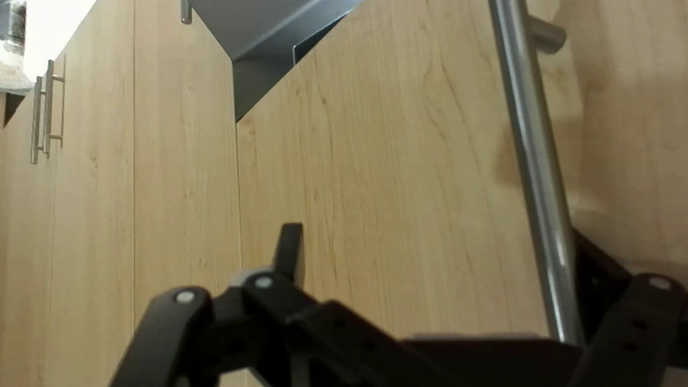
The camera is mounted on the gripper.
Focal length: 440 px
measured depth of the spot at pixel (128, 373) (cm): 8.3
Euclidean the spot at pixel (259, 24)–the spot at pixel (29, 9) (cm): 165.3
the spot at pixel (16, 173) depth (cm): 113.4
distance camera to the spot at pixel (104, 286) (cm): 65.7
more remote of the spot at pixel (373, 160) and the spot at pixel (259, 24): spot at pixel (259, 24)
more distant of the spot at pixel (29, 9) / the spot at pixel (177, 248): spot at pixel (29, 9)
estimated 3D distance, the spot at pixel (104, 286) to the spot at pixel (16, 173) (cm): 70.7
